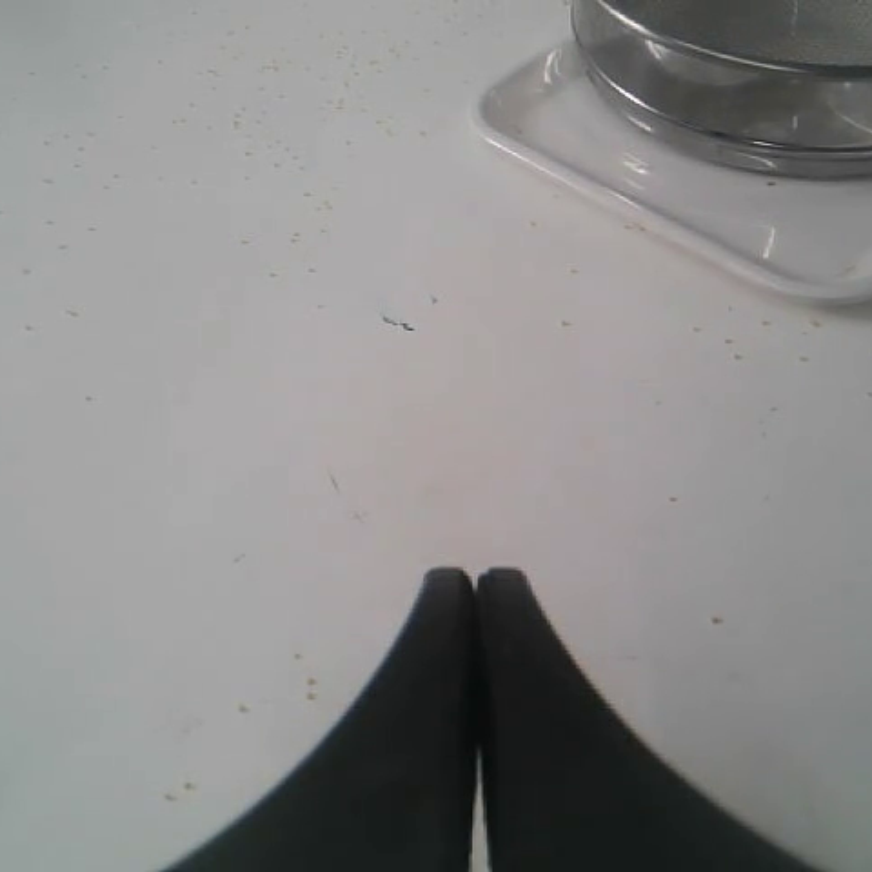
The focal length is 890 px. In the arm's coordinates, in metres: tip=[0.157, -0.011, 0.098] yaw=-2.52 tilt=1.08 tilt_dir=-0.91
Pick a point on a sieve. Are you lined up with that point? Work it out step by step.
Sieve: pixel (791, 100)
Spot straight below the gripper: (501, 842)
Error right in the image ≈ 0.108 m
Error up in the image ≈ 0.228 m
Image right, in the arm's axes = (cos(yaw), sin(yaw)) = (cos(-2.52), sin(-2.52)) = (-0.813, -0.582)
Image up, in the arm's axes = (-sin(yaw), cos(yaw)) = (0.582, -0.813)
Move = error right × image right + error up × image up = 0.108 × (-0.813, -0.582) + 0.228 × (0.582, -0.813) = (0.045, -0.248) m
New position = tip + move = (0.157, -0.011) + (0.045, -0.248) = (0.202, -0.259) m
Distance to move = √(0.045² + (-0.248)²) = 0.252 m
Lined up (within 0.02 m)? 0.252 ≥ 0.02, so no
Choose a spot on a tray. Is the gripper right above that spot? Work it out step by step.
Tray: pixel (791, 246)
Spot straight below the gripper: (501, 842)
Error right in the image ≈ 0.107 m
Error up in the image ≈ 0.193 m
Image right, in the arm's axes = (cos(yaw), sin(yaw)) = (cos(-2.52), sin(-2.52)) = (-0.813, -0.582)
Image up, in the arm's axes = (-sin(yaw), cos(yaw)) = (0.582, -0.813)
Move = error right × image right + error up × image up = 0.107 × (-0.813, -0.582) + 0.193 × (0.582, -0.813) = (0.025, -0.219) m
New position = tip + move = (0.157, -0.011) + (0.025, -0.219) = (0.182, -0.230) m
Distance to move = √(0.025² + (-0.219)²) = 0.220 m
Lined up (within 0.02 m)? 0.220 ≥ 0.02, so no
